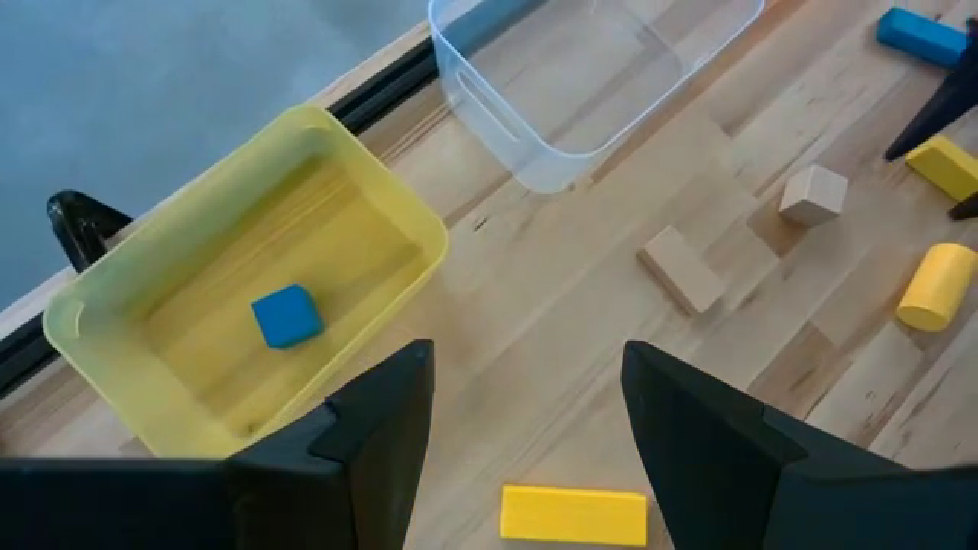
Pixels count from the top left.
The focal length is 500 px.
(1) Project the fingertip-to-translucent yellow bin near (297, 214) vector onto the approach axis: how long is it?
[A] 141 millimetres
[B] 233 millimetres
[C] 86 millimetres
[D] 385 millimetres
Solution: B
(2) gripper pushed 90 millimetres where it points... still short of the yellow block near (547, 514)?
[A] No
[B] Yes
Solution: B
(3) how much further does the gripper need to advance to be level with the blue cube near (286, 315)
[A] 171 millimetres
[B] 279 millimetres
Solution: A
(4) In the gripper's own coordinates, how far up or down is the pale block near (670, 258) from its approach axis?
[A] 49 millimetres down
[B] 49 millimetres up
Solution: A
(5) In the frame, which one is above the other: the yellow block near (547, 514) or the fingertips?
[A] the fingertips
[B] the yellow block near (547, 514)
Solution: A
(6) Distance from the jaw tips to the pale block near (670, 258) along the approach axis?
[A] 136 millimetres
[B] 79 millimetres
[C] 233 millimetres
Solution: C
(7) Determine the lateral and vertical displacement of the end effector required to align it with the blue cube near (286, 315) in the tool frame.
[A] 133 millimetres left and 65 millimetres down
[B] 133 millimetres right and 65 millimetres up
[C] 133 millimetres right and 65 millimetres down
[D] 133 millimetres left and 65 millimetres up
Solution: A
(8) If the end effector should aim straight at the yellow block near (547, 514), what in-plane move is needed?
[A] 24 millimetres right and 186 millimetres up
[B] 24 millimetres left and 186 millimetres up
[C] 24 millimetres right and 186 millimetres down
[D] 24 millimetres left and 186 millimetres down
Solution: C
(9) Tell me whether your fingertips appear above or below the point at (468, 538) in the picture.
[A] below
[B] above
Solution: B
